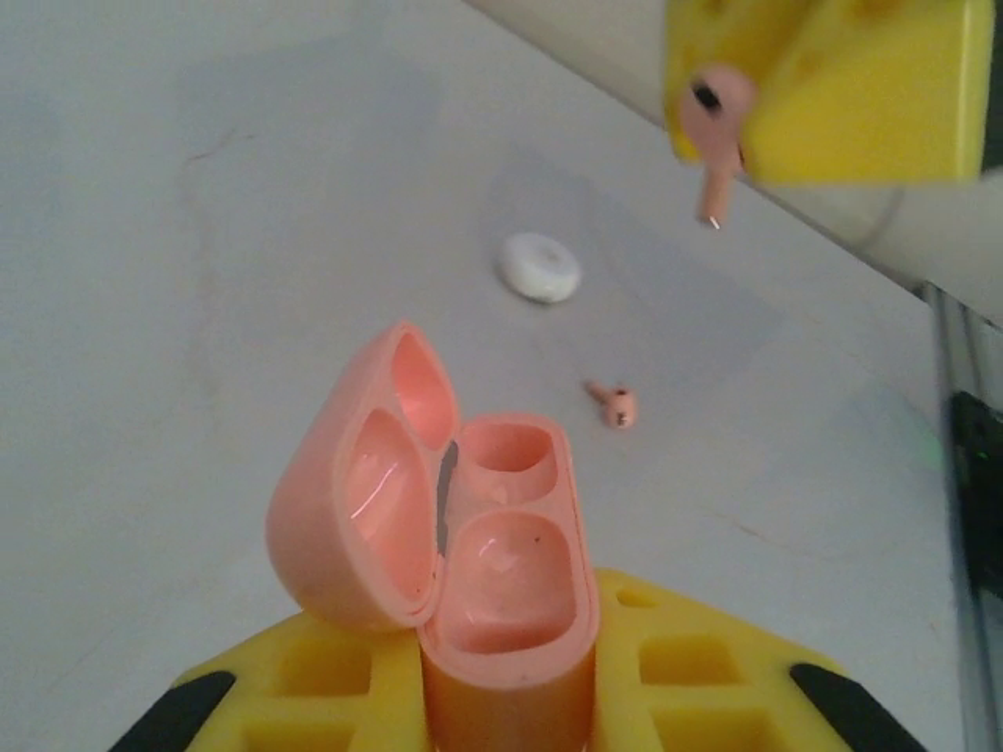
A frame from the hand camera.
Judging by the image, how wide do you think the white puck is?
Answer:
5.0 centimetres.
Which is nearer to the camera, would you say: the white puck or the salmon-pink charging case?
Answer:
The salmon-pink charging case.
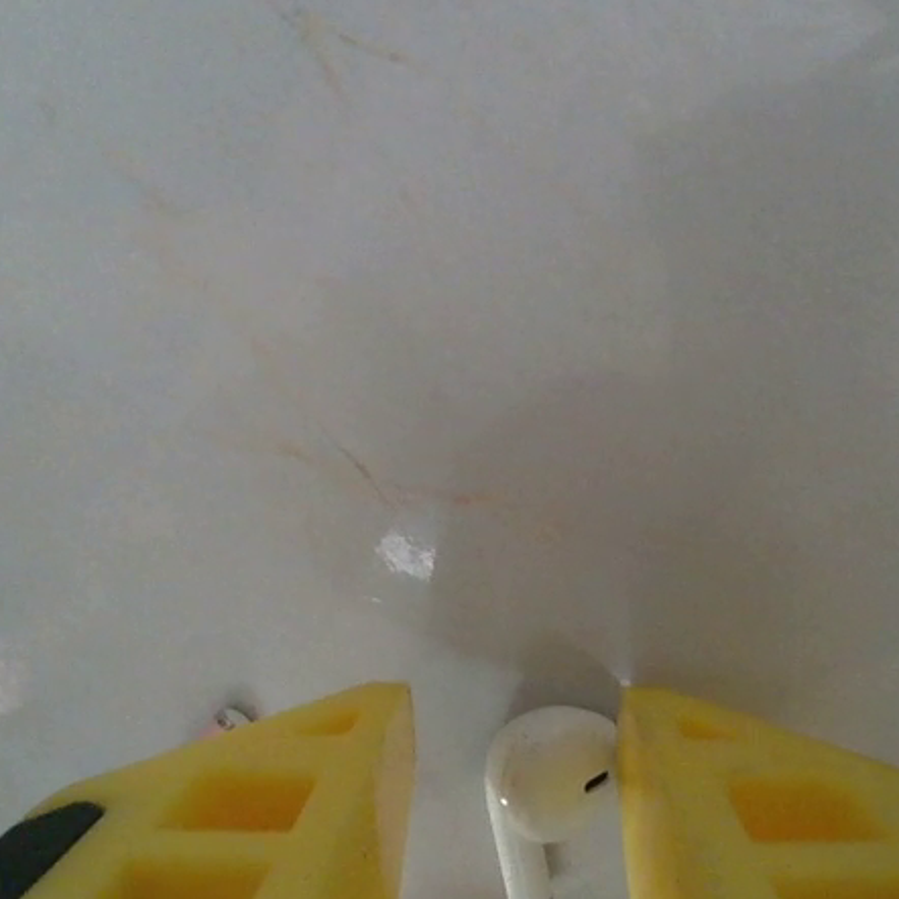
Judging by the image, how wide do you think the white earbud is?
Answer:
1.4 centimetres.
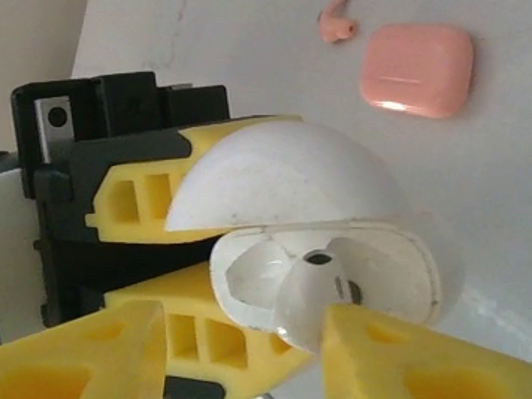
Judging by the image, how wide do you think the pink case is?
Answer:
5.5 centimetres.
